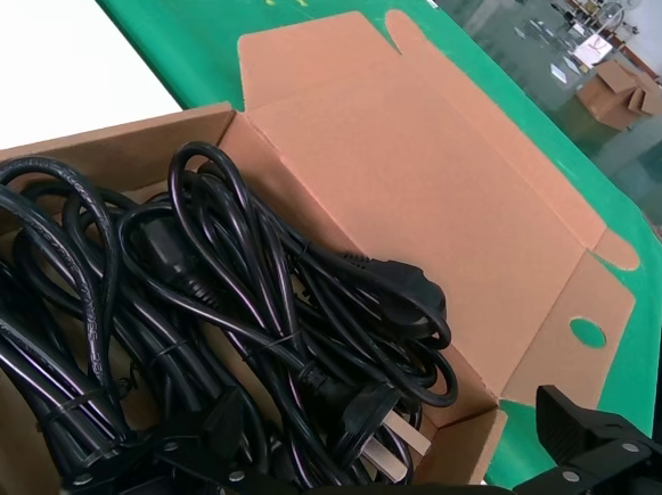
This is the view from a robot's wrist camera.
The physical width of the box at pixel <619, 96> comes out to 49cm.
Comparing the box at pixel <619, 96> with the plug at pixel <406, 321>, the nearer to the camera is the plug.
